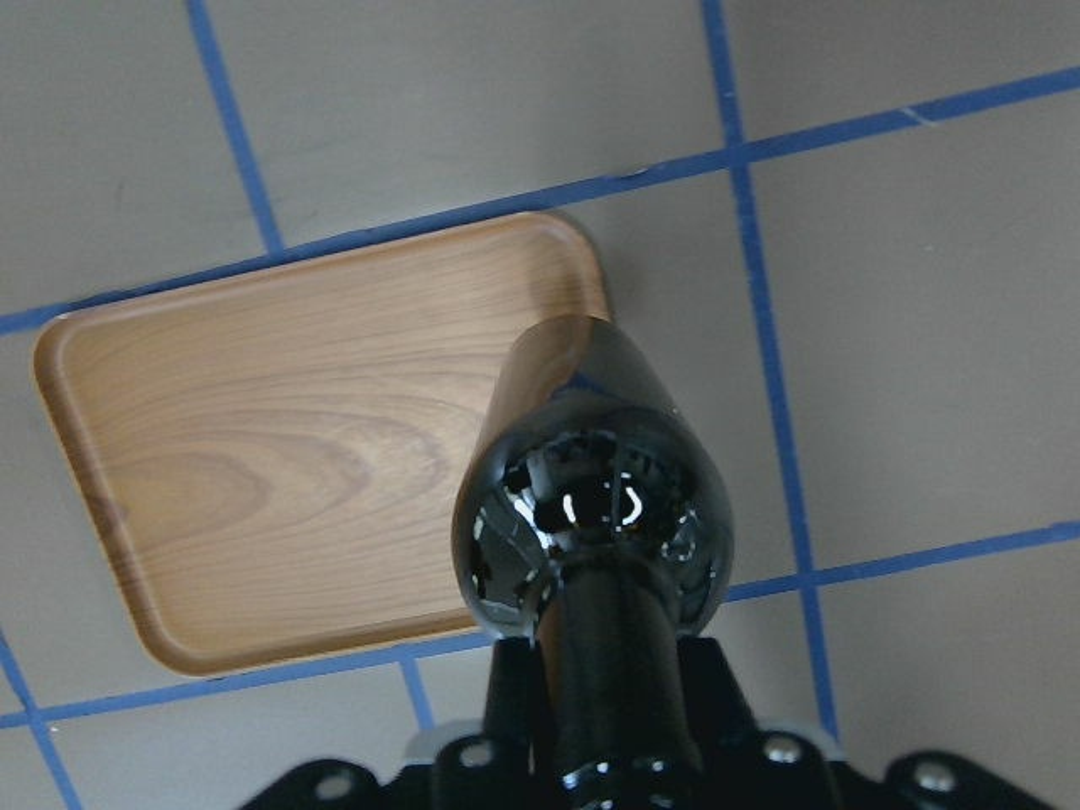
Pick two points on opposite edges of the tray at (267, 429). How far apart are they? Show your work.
Actual span ≈ 22.9 cm
Edge pixels: (304, 261), (388, 644)
Apparent span = sqrt((388 - 304)^2 + (644 - 261)^2) = 392 px
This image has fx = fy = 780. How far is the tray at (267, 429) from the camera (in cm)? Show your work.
Distance = focal length * actual span / apparent span = 780 * 22.9 / 392 = 45.6 cm
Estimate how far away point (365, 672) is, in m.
0.48
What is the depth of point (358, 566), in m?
0.46
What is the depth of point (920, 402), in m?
0.42
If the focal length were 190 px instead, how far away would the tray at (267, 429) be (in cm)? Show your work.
Distance = focal length * actual span / apparent span = 190 * 22.9 / 392 = 11.1 cm
